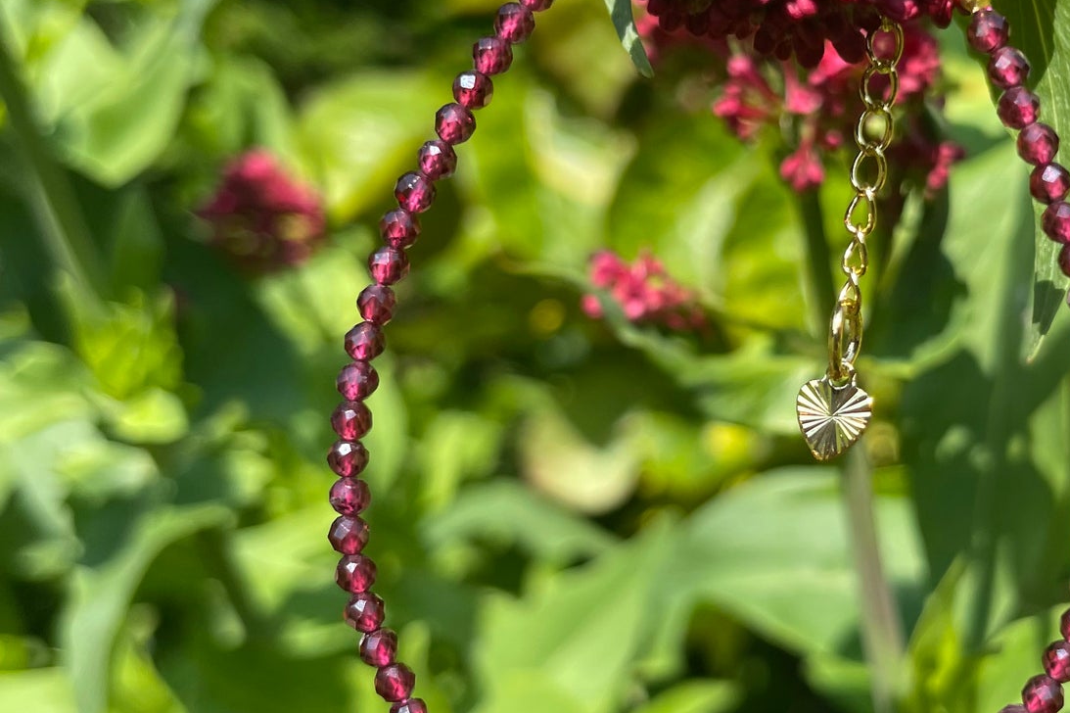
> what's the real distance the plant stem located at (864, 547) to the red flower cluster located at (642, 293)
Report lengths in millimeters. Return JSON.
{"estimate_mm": 34}
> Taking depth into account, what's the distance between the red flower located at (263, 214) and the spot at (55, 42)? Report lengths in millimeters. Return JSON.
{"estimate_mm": 41}
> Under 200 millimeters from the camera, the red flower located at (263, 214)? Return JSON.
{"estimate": false}
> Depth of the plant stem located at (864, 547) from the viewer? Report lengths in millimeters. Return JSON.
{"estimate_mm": 216}
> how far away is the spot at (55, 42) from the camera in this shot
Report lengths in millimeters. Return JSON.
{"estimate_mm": 308}
